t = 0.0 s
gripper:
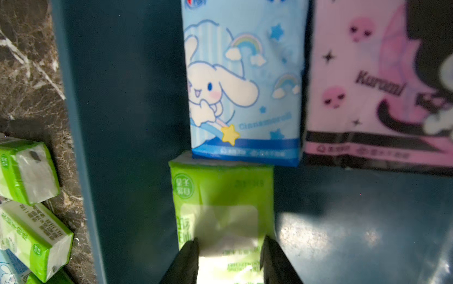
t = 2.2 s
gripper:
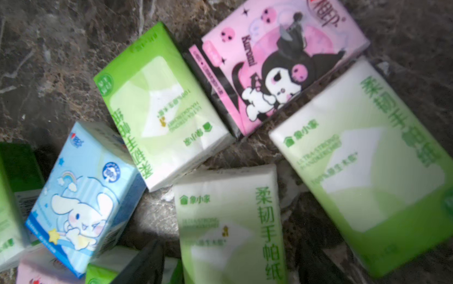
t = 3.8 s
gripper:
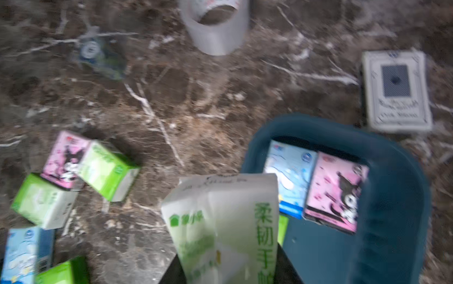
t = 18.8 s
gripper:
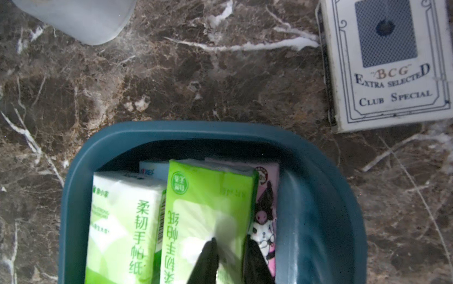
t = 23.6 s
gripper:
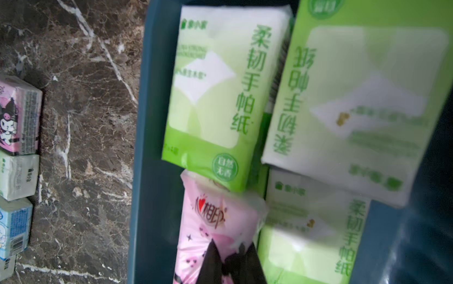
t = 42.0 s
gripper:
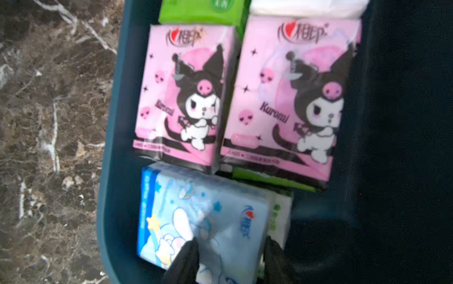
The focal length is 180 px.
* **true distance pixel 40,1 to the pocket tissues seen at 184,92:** 25.7 centimeters
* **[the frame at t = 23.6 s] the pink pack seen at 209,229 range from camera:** 8.9 centimeters
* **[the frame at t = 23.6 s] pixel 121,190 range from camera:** 19.3 centimeters
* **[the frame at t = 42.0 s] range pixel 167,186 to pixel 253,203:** 4.7 centimeters
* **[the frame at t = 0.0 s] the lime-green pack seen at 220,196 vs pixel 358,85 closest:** pixel 358,85
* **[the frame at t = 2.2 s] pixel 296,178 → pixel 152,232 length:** 10.3 centimeters
